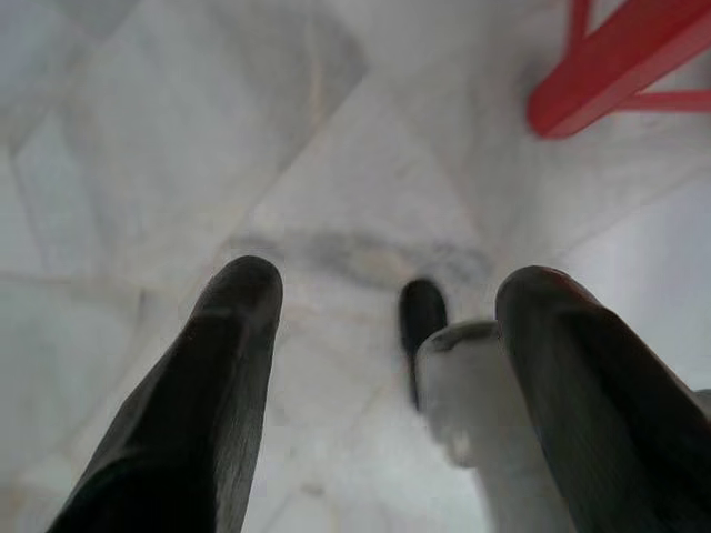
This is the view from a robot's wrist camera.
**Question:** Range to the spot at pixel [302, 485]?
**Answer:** The estimated depth of the spot at pixel [302, 485] from the camera is 65.4 centimetres.

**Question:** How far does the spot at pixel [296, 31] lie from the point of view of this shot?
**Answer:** The distance between the lens and the spot at pixel [296, 31] is 64.9 centimetres.

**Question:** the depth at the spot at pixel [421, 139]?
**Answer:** The range from the camera to the spot at pixel [421, 139] is 64.1 centimetres.

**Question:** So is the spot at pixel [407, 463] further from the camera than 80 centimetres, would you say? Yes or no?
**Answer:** No.

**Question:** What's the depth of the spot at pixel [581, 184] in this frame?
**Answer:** Relative to the camera, the spot at pixel [581, 184] sits at a depth of 63.1 centimetres.

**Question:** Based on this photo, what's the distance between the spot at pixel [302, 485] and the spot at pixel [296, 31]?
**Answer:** The estimated distance from the spot at pixel [296, 31] to the spot at pixel [302, 485] is 66.3 centimetres.

